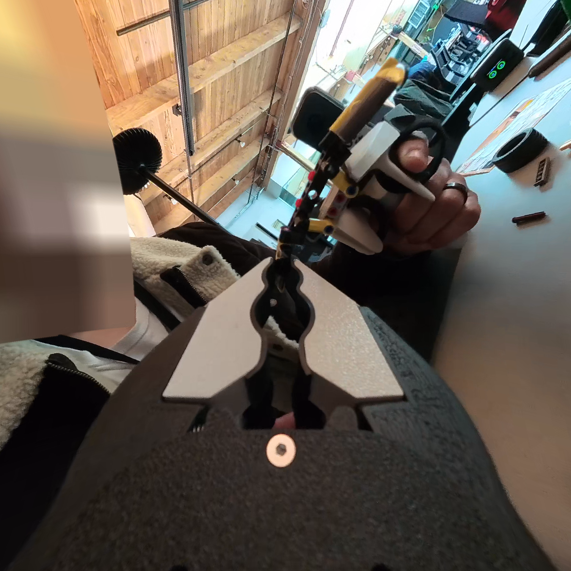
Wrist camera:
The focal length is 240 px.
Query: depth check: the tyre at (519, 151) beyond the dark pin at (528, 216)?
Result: Yes
